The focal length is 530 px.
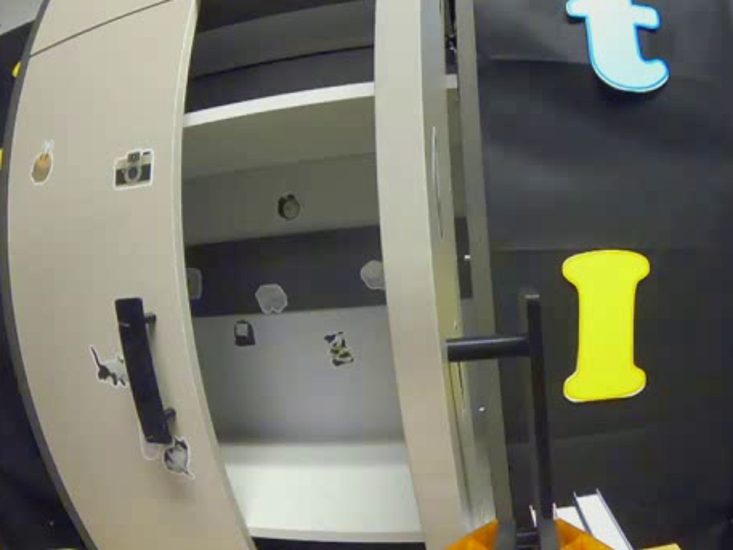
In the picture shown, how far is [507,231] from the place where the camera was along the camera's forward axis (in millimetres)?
608

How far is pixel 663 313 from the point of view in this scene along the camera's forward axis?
58.5cm

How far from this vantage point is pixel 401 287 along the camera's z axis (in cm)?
13.8

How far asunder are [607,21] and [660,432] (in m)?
0.662

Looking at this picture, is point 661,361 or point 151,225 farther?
point 661,361

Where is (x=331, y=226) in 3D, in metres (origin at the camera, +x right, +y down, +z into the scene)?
(-0.042, -0.062, 0.588)

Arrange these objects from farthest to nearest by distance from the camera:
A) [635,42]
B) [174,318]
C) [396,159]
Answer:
[635,42] > [174,318] > [396,159]

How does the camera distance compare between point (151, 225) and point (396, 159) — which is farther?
point (151, 225)

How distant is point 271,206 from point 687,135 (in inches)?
21.51

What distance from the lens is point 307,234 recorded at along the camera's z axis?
1.949ft

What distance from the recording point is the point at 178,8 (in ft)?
1.161

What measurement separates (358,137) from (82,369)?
1.115 feet

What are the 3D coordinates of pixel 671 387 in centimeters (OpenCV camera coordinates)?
(40.4, 17.5, 58.9)

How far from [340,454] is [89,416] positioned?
11.37 inches

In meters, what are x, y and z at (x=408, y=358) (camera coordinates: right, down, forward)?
(0.011, 0.026, 0.139)

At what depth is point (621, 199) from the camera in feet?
1.919

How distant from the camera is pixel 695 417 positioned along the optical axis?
1.922 ft

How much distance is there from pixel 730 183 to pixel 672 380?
327 mm

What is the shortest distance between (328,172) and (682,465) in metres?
0.666

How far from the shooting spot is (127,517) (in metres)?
0.382

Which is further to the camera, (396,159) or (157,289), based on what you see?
(157,289)

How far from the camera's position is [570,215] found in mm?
596

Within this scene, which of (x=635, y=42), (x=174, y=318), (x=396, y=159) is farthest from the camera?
(x=635, y=42)
